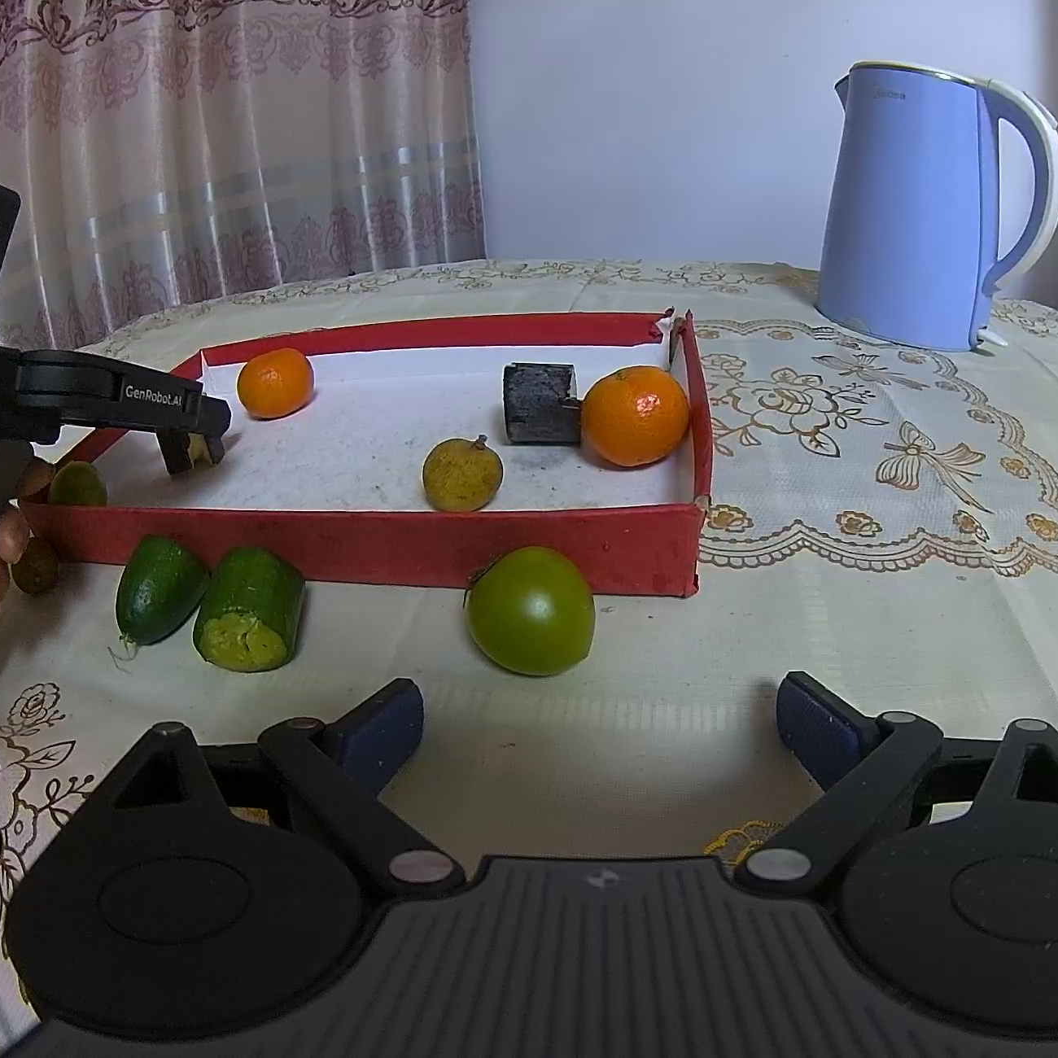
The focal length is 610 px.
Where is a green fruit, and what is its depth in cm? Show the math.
Location: (531, 615)
Endpoints: (498, 560), (566, 669)
Size in the image = √((566 − 498)² + (669 − 560)²) = 128 px
Actual size ≈ 3.5 cm
Depth = focal length × actual size ÷ size in the image = 610 × 3.5 ÷ 128 = 16.7 cm
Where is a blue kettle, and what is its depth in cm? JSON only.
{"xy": [911, 269], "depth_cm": 39.0}
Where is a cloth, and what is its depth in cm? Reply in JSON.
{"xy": [974, 541], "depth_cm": 21.5}
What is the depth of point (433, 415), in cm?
30.3
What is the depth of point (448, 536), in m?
0.180
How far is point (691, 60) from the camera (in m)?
0.855
